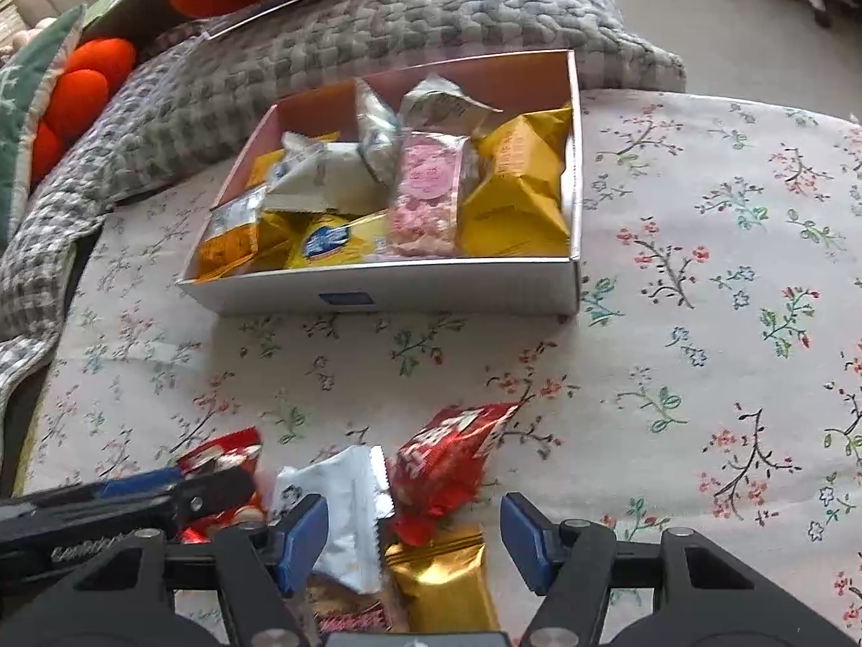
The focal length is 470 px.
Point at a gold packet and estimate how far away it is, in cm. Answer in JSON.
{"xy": [440, 579], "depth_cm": 18.8}
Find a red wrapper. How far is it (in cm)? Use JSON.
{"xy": [437, 470], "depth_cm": 18.9}
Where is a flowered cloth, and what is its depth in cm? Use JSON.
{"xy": [733, 384], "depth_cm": 19.0}
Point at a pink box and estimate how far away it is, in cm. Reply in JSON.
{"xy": [521, 81], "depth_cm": 27.6}
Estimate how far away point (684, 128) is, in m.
0.251
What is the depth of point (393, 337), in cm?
25.9
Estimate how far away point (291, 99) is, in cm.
33.4
